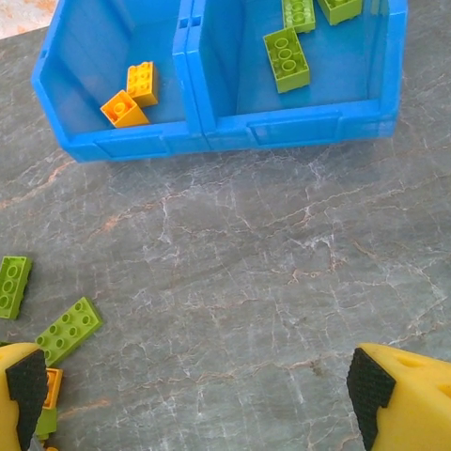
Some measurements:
**Question:** Sliding the long green lego at column 287, row 56 away from the small orange lego at column 142, row 77? Push it right or left, as the camera sees it?
[A] left
[B] right
**Answer:** B

**Question:** Would choosing the small orange lego at column 142, row 77 be an error if the request was for whichever of the small orange lego at column 142, row 77 and the long green lego at column 287, row 56 is further left in the image?
[A] no
[B] yes
**Answer:** A

